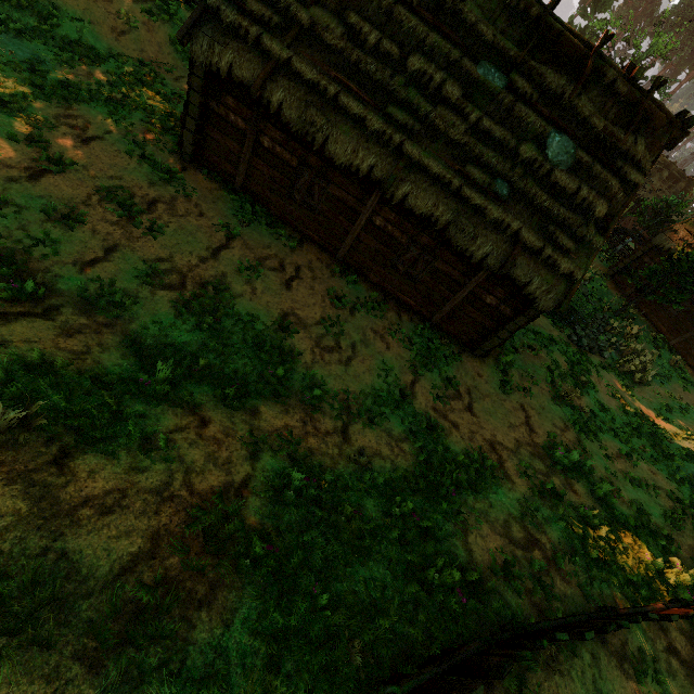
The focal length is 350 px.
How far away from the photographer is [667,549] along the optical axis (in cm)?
881

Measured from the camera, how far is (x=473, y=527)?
683 cm

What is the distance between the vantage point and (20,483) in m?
3.44

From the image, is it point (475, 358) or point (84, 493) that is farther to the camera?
point (475, 358)

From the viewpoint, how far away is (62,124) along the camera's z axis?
9.50 meters

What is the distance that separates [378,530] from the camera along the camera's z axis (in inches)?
229

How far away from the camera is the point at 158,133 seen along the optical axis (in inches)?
440

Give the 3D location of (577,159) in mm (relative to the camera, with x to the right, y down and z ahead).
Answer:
(6495, -5273, 9781)

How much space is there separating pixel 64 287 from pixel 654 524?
15.7 metres

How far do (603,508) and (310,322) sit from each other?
8.95 meters

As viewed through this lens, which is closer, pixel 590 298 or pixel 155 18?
pixel 155 18

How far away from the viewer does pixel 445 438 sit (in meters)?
9.12

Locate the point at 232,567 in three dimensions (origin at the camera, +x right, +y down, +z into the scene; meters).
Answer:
(-1.32, 2.55, 4.02)

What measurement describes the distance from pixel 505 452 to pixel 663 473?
763 centimetres

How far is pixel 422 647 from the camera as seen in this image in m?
4.64

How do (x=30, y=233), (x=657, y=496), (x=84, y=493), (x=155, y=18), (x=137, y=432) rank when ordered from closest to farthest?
1. (x=84, y=493)
2. (x=137, y=432)
3. (x=30, y=233)
4. (x=657, y=496)
5. (x=155, y=18)

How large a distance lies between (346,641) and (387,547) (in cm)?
164

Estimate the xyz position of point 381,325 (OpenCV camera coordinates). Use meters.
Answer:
(1.09, -0.67, 11.04)

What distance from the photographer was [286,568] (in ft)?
14.4

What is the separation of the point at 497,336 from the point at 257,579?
33.7 feet

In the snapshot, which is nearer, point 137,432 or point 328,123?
point 137,432

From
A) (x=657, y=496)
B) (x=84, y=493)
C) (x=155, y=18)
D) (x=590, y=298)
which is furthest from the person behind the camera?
(x=590, y=298)

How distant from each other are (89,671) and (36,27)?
56.2 ft
